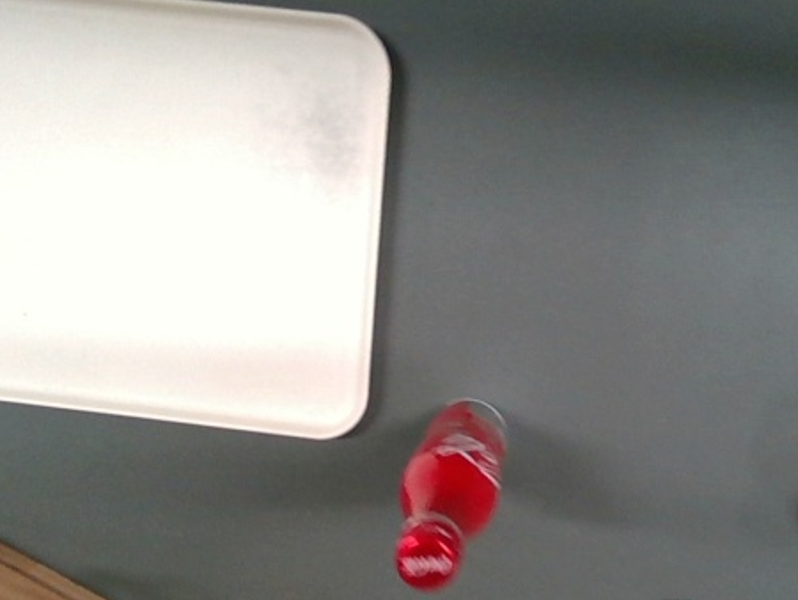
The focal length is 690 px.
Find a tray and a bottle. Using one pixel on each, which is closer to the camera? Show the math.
Tray: pixel (151, 171), depth ≈ 44.2 cm
Bottle: pixel (449, 481), depth ≈ 34.6 cm
Compare the depths: 34.6 < 44.2
Closer to the camera: bottle
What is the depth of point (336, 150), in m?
0.435
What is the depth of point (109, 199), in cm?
44.7
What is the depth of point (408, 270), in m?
0.449
